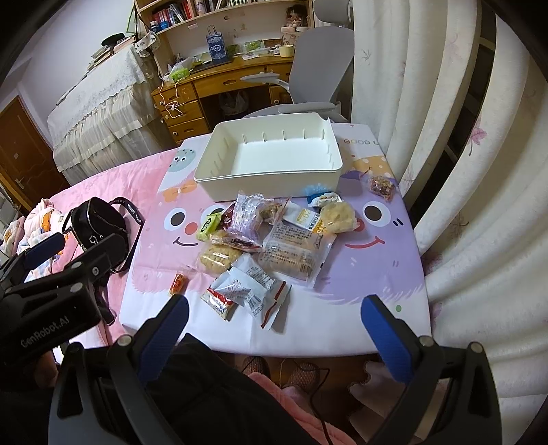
Q1. How big is the depth gap between the small nut packet @ 380,185 and point 318,312? Use a full sentence.
A1. The extra depth of the small nut packet @ 380,185 over point 318,312 is 8.7 cm.

Q2. I'd like to know the distance between point 358,358 and the green packet @ 210,226. Use a full sentence.
A2. The estimated distance from the green packet @ 210,226 to point 358,358 is 88.7 cm.

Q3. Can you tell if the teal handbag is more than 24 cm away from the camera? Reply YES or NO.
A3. I can't find the teal handbag in this picture.

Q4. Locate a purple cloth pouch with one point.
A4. I don't see any purple cloth pouch in this image.

Q5. If I'm looking through this camera, how far away is point 203,139? Use a full sentence.
A5. Point 203,139 sits 65.4 cm from the camera.

Q6. Find the empty cream storage bin and give the pixel.
A6. 274,185

